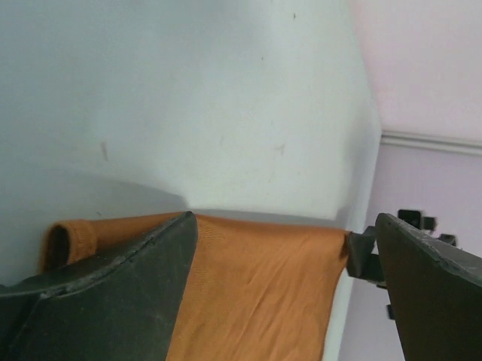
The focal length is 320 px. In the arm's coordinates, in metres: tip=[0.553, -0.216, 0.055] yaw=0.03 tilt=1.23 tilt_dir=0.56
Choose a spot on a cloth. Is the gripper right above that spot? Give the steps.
Cloth: pixel (254, 312)
Spot straight below the gripper: (207, 206)
Gap right in the image ≈ 0.048 m
Gap up in the image ≈ -0.112 m
Image right, in the arm's axes = (cos(yaw), sin(yaw)) = (cos(0.03), sin(0.03)) = (1.000, 0.030)
Image up, in the arm's axes = (-sin(yaw), cos(yaw)) = (-0.030, 1.000)
Move = gap right × image right + gap up × image up = 0.048 × (1.000, 0.030) + (-0.112) × (-0.030, 1.000) = (0.051, -0.111) m
New position = tip + move = (0.553, -0.216) + (0.051, -0.111) = (0.604, -0.327) m
Length of the move = √(0.051² + (-0.111)²) = 0.122 m
Lined up (within 0.02 m)? 0.122 ≥ 0.02, so no
